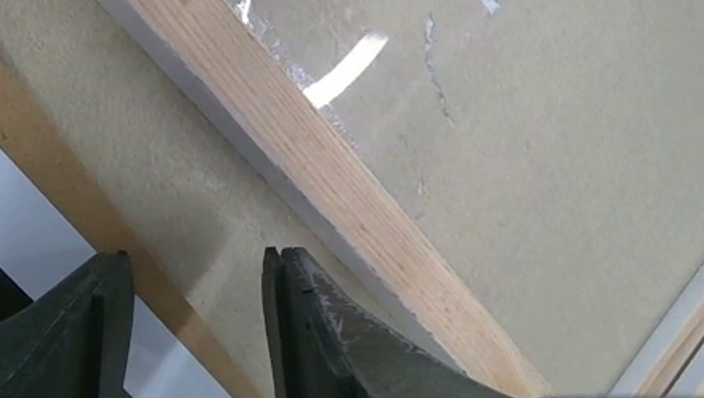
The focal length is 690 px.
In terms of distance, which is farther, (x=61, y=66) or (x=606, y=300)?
(x=606, y=300)

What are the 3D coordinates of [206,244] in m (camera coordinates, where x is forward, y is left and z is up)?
(0.160, 0.035, -0.011)

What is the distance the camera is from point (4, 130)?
0.419ft

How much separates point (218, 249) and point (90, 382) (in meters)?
0.062

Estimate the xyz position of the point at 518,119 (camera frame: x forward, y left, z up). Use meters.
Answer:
(0.205, -0.046, 0.023)

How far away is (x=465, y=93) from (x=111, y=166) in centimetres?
9.8

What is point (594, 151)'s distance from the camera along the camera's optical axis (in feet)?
0.736

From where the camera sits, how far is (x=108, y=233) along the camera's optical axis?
0.145 meters

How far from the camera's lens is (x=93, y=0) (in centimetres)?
13.5

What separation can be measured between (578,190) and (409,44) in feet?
0.257

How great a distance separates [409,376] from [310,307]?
0.094 feet

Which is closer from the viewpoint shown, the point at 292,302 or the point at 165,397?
the point at 292,302

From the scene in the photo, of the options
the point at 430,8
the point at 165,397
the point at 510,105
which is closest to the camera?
the point at 165,397

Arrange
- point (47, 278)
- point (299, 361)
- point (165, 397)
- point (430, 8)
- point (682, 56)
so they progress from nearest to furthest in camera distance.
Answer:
point (299, 361)
point (47, 278)
point (165, 397)
point (430, 8)
point (682, 56)

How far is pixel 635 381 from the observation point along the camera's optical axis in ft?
0.827

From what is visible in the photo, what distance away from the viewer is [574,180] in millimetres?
223

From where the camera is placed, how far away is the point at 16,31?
0.128m

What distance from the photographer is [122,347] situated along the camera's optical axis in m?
0.131

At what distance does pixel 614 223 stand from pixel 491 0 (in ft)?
0.290

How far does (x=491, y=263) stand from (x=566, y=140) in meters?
0.044

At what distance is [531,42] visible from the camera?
20.2cm

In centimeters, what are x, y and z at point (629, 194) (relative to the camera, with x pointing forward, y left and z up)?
(23.7, -8.7, 0.2)

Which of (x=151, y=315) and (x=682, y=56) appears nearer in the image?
(x=151, y=315)
